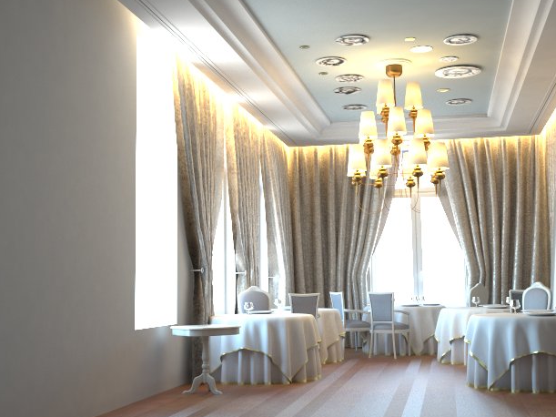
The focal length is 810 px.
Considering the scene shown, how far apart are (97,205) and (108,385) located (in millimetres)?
1793

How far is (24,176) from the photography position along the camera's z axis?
21.5ft

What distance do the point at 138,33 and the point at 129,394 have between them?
13.1 ft

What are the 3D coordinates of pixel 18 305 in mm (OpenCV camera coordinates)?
(-2053, 766, 6409)

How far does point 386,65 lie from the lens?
1128 centimetres

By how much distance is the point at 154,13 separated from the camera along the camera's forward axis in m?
8.42

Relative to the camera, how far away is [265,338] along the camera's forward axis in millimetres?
10136

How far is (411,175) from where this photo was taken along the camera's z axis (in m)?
11.6

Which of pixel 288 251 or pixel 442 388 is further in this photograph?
pixel 288 251

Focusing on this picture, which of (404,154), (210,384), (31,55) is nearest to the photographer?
(31,55)

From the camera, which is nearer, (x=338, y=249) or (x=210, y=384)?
(x=210, y=384)

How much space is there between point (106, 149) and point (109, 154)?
0.30 ft

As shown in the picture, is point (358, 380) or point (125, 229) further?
point (358, 380)

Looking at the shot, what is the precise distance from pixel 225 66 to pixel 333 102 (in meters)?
3.63

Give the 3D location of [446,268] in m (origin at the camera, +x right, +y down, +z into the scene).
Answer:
(4.68, 1.65, 22.41)

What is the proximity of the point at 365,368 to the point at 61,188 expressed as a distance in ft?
20.5

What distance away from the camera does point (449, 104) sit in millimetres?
13881

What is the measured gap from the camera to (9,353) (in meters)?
6.26

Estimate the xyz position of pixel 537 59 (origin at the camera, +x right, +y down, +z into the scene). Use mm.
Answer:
(3327, -1909, 10310)

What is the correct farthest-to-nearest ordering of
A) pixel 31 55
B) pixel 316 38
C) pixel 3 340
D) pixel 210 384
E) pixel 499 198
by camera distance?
1. pixel 499 198
2. pixel 316 38
3. pixel 210 384
4. pixel 31 55
5. pixel 3 340

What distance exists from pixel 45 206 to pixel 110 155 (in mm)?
1484

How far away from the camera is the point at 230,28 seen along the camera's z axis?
9188mm

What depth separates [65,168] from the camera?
7272 millimetres
